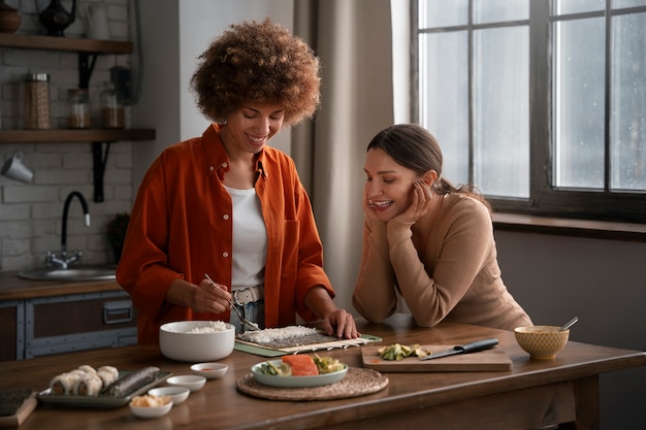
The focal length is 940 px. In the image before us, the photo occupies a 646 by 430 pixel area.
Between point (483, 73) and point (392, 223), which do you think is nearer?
point (392, 223)

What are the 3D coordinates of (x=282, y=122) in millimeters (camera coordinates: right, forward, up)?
(-118, 2723, 268)

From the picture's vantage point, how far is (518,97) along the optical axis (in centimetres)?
384

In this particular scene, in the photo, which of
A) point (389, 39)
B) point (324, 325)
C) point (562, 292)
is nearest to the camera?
point (324, 325)

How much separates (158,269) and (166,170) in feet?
0.96

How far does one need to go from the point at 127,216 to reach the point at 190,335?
2373 millimetres

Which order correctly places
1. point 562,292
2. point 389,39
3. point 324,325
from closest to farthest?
1. point 324,325
2. point 562,292
3. point 389,39

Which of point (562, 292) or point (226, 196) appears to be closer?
point (226, 196)

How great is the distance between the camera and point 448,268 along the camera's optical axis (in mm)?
2586

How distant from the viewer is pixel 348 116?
13.5 ft

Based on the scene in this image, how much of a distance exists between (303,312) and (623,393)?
1.21 m

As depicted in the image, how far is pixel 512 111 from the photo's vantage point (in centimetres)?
387

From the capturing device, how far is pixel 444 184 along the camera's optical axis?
275cm

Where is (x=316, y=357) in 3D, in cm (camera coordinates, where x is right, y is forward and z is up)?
(-1, 200, -30)

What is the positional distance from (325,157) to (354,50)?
489 millimetres

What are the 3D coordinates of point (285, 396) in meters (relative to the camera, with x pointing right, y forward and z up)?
(-0.07, 1.80, -0.35)

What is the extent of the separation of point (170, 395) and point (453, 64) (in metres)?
2.68

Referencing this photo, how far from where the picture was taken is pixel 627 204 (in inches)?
135

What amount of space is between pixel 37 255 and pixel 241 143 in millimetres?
1953

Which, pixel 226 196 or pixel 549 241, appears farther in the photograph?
pixel 549 241

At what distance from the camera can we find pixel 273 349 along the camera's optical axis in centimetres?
225

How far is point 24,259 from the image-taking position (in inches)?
166

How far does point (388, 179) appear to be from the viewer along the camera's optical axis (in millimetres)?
2643
